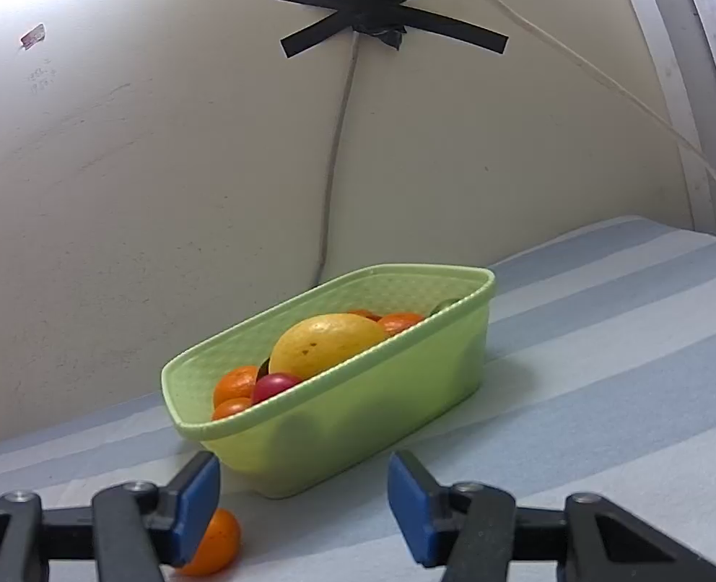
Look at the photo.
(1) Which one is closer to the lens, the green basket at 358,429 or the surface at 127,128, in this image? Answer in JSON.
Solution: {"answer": "green basket at 358,429"}
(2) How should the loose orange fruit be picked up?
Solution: Gently, without squeezing hard
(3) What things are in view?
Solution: Green basket, assorted fruit, striped cloth, wall, cables, black tape, gripper
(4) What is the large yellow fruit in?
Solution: The light green basket
